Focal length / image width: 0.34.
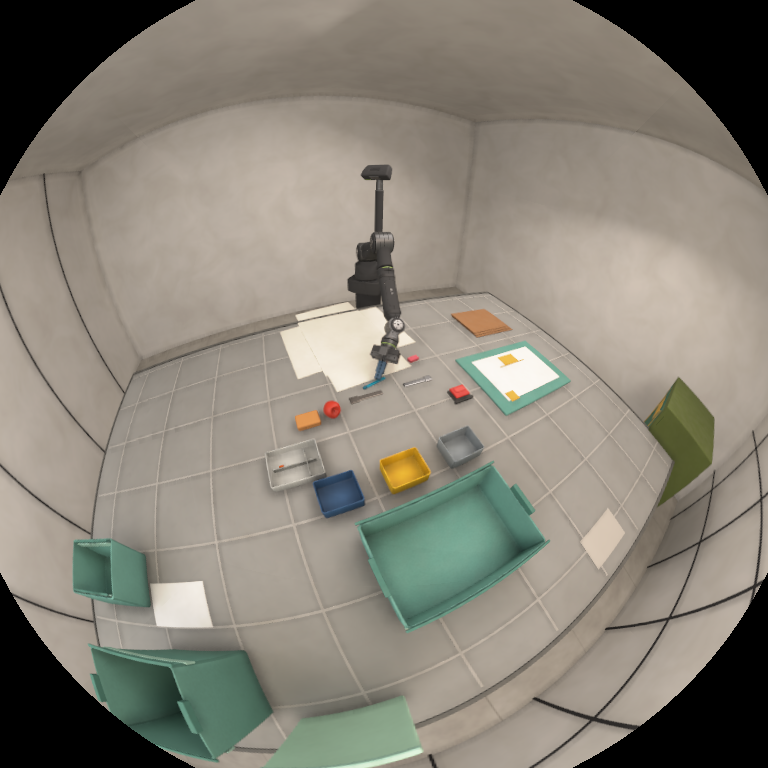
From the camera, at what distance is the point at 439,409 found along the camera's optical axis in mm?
928

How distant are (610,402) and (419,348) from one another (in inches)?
41.69

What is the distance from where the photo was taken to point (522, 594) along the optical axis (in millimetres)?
449

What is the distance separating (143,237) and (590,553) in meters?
3.84

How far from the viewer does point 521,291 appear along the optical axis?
2.55 meters

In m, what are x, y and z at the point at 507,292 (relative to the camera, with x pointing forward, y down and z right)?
(2.757, -1.114, 1.504)

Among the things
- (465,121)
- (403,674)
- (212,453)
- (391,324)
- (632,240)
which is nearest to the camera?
(403,674)

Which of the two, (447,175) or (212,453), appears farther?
(447,175)

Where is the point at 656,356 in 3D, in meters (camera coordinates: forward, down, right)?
(1.261, -0.227, 2.253)

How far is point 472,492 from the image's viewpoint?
68.2 cm

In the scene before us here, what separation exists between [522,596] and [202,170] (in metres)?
3.48

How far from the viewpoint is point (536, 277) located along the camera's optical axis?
2287 millimetres

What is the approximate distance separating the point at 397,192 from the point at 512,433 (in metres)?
2.87

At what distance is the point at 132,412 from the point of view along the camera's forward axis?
0.82 metres

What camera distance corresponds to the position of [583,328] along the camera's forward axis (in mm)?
1941

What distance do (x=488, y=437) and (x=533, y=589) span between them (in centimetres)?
53.2

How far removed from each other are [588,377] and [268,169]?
3112mm

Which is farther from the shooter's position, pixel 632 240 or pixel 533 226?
pixel 533 226

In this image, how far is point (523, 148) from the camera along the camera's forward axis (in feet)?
5.34

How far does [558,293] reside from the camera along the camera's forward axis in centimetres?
209.6

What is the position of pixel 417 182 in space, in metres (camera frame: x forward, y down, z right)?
(2.380, -2.381, 0.396)

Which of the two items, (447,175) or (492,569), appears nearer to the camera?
(492,569)

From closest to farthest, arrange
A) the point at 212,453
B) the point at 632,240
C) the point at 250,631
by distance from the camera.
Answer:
the point at 250,631 → the point at 212,453 → the point at 632,240
